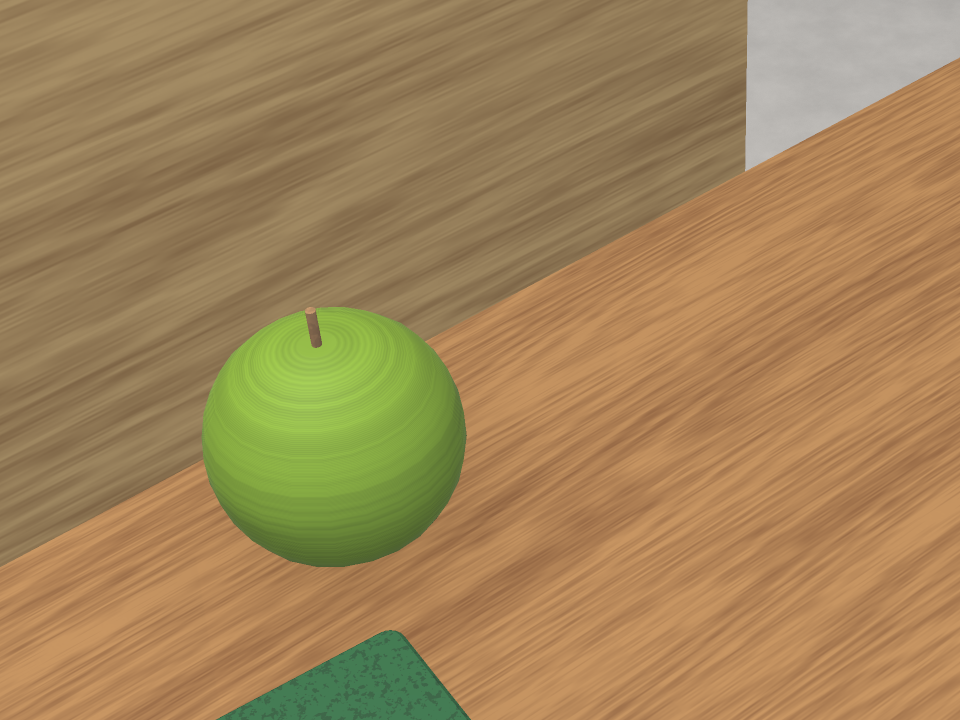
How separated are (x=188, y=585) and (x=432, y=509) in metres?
0.07

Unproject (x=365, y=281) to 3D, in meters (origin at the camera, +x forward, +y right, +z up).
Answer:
(0.886, -0.058, 0.040)

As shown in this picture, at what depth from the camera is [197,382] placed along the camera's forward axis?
852 mm

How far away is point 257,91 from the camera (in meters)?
0.79

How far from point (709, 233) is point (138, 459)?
0.42 meters

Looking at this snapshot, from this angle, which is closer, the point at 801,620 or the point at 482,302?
the point at 801,620

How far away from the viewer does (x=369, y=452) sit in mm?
392

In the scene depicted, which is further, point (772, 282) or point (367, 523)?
point (772, 282)

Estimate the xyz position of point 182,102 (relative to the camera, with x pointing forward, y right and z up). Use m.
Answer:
(0.764, -0.131, 0.113)

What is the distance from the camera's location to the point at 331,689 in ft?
1.15

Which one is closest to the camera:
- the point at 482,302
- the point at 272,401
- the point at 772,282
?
the point at 272,401

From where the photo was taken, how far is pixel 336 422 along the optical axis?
391 millimetres

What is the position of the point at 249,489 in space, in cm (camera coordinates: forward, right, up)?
(39.8, -5.3, -3.0)

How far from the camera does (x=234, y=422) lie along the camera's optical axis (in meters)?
0.40

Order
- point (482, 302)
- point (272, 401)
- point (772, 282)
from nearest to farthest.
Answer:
point (272, 401)
point (772, 282)
point (482, 302)

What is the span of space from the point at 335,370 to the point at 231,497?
3.9 cm

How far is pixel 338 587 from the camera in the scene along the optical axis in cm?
42.4

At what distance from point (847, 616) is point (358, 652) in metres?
0.12

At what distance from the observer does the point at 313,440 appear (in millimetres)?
391

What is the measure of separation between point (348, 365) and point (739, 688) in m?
0.12

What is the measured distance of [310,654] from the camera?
1.342ft

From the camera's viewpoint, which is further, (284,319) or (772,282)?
(772,282)

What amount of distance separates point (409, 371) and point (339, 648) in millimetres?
68
